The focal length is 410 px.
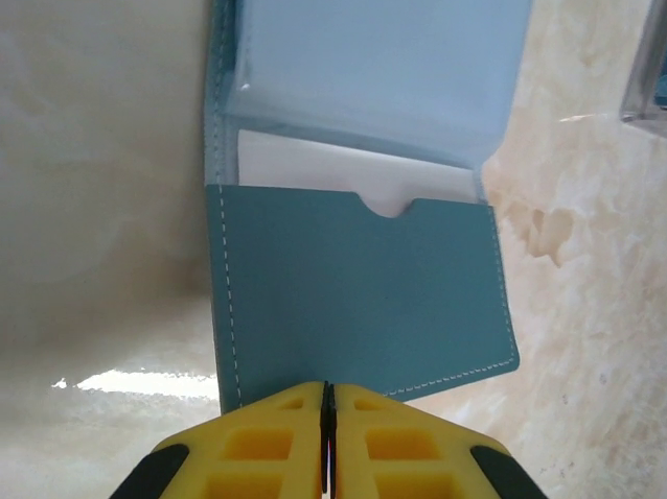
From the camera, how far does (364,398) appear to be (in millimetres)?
81

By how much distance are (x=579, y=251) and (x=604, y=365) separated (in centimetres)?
12.0

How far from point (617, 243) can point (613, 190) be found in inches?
1.55

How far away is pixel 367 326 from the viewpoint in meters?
0.11

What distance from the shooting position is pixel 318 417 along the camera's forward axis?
0.07 meters

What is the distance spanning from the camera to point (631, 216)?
246 millimetres

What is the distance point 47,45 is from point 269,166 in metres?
0.05

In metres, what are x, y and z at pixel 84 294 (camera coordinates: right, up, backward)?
(-0.057, -0.010, -0.092)

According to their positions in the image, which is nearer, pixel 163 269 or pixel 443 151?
pixel 163 269

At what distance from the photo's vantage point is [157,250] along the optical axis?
9.9cm

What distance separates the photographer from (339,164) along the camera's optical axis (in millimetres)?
115

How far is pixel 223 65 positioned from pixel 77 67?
0.097 feet

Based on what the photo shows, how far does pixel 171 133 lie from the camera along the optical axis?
0.307 feet

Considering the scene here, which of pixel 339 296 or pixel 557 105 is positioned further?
pixel 557 105

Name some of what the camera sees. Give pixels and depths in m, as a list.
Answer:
- card holder (353, 291): 0.105 m
- white card (313, 171): 0.111 m

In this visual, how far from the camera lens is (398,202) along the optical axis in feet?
0.42

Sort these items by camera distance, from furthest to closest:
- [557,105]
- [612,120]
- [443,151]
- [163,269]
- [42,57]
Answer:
[612,120]
[557,105]
[443,151]
[163,269]
[42,57]

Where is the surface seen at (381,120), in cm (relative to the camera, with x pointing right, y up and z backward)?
(1.3, 3.4, -11.0)
